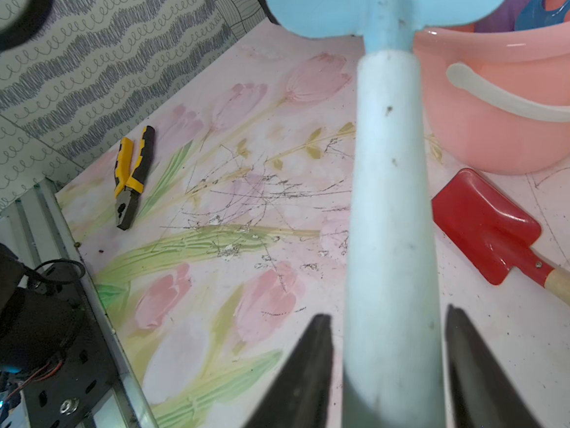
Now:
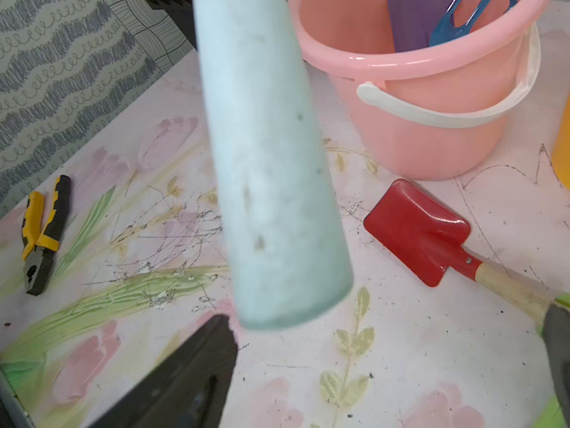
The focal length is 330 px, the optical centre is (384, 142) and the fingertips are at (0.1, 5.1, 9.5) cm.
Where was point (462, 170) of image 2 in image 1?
[536, 167]
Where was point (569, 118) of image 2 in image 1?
out of view
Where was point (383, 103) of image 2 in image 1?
[473, 86]
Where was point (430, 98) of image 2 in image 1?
[521, 86]
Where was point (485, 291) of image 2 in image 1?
[555, 299]
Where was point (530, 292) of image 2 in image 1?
out of view
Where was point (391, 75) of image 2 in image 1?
[487, 56]
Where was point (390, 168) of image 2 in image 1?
[456, 155]
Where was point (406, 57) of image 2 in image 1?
[504, 38]
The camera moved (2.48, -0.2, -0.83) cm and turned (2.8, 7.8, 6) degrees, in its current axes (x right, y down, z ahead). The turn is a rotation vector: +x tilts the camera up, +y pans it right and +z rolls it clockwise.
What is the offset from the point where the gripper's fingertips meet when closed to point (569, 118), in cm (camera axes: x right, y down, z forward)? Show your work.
Same point in image 1: out of view, so can't triangulate
Depth: about 28.6 cm
Right of the camera = (x - centre x) * depth / focal length = (569 - 384) * 28.6 / 330 = 16.0 cm
Down from the camera = (y - centre y) * depth / focal length = (118 - 142) * 28.6 / 330 = -2.1 cm
Offset = (right, down, depth) - fingertips = (16.0, -2.1, 28.6) - (0.1, 5.1, 9.5) = (15.9, -7.2, 19.1) cm
Between the fingers? no
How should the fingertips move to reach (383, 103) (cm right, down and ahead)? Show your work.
Same point in image 1: (473, 86)
Lens distortion: small
Without the rotation = (473, 86) rotated by (-2.8, -7.8, -6) degrees = (421, 97)
Parallax in x = 421 - 383 = 38 px
Pixels from centre = 421 - 384 = 37 px
Depth = (focal length * move right - pixels from centre * move ahead) / parallax = (330 * 2.48 - 37 * (-0.83)) / 38 = (818.4 - (-30.71)) / 38 = 849.11 / 38 = 22.3 cm
Right of the camera: about -0.1 cm
Down from the camera: about -2.4 cm
Offset = (right, down, depth) - fingertips = (-0.1, -2.4, 22.3) - (0.1, 5.1, 9.5) = (-0.2, -7.5, 12.8) cm
Between the fingers? no
